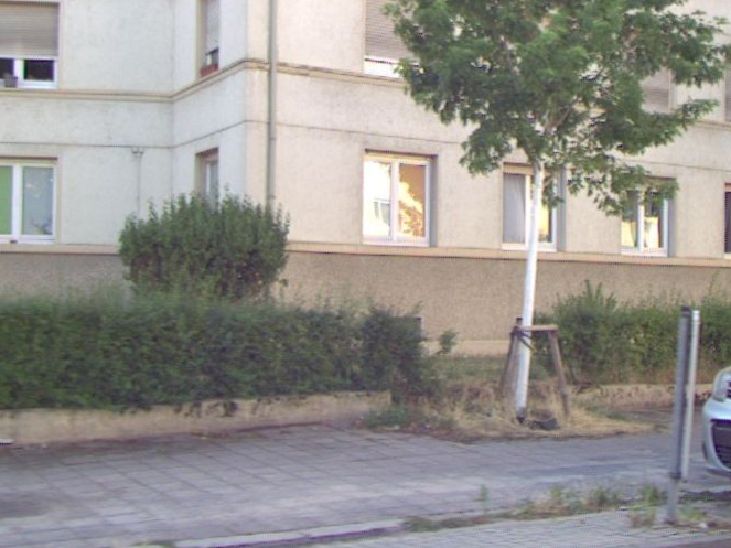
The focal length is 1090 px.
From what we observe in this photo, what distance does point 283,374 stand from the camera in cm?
1147

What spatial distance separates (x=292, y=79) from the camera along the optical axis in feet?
63.5

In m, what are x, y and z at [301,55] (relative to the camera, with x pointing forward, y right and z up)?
(19.44, -1.15, 3.75)

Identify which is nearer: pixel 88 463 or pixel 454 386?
pixel 88 463

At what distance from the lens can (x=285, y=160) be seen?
756 inches

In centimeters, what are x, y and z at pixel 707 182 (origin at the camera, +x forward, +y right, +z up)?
(2464, 778, 200)

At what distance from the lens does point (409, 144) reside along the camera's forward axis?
2064 centimetres

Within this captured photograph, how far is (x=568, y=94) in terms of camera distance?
39.7 ft

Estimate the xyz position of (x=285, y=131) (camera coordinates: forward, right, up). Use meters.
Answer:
(19.24, -1.42, 2.41)

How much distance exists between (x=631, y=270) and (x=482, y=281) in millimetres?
4005

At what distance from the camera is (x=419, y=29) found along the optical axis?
11.3 meters

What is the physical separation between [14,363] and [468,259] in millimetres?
12476

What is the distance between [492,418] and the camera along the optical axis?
11.4 m

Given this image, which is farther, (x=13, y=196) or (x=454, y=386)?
(x=13, y=196)

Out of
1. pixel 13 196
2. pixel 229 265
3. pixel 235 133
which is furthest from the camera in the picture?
pixel 13 196

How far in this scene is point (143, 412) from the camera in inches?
415

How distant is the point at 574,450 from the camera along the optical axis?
10.1m

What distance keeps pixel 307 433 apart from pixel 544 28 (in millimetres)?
4322

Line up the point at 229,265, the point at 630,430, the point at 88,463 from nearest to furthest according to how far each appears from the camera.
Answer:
1. the point at 88,463
2. the point at 630,430
3. the point at 229,265

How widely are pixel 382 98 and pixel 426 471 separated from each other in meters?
12.4

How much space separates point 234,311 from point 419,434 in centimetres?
228

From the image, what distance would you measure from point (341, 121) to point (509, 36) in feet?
30.2

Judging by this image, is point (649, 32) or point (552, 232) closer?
point (649, 32)
